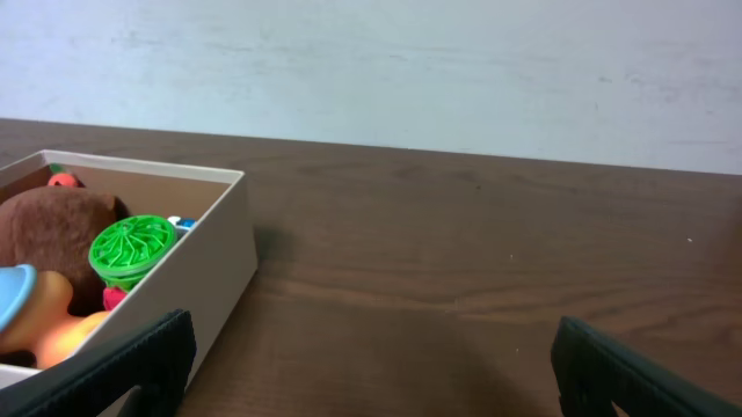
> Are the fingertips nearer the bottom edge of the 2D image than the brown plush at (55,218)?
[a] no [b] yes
[b] yes
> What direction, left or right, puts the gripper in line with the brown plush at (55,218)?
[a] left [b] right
[a] left
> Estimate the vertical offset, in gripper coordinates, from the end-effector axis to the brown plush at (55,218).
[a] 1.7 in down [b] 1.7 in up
[a] 1.7 in down
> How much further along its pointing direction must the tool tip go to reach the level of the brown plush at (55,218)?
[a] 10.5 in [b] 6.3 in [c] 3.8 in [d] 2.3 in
[b] 6.3 in
